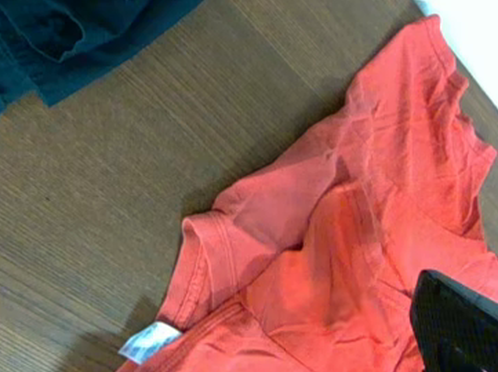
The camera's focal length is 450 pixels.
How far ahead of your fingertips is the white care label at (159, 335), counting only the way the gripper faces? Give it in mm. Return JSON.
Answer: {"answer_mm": 154}
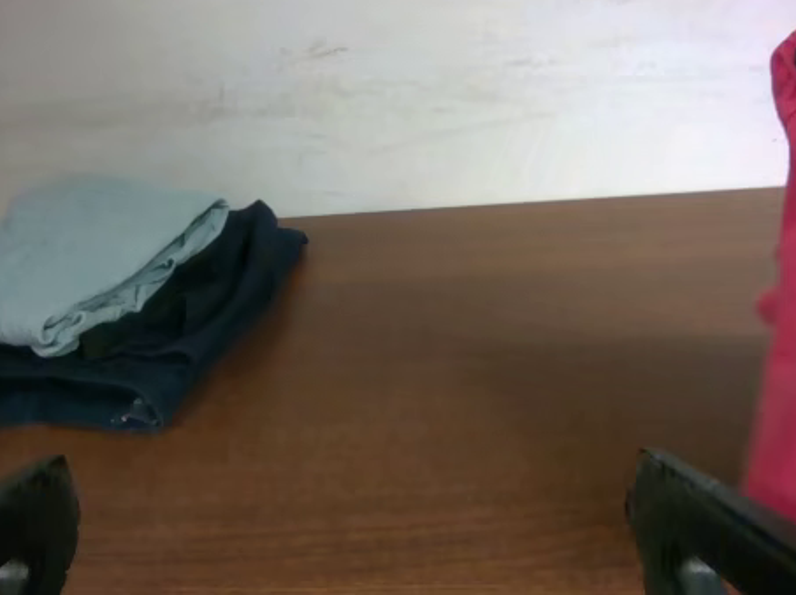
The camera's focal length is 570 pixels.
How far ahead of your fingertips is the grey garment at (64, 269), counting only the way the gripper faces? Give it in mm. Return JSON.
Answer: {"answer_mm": 301}
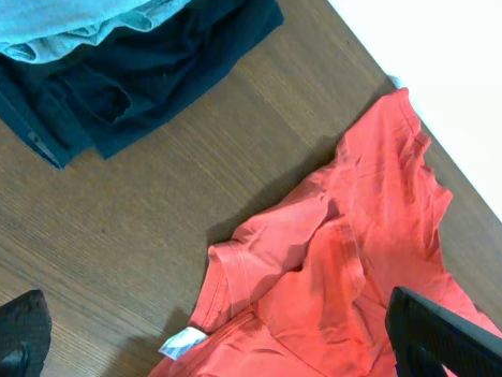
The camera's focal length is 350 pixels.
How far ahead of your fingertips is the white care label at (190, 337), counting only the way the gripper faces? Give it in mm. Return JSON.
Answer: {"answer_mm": 154}
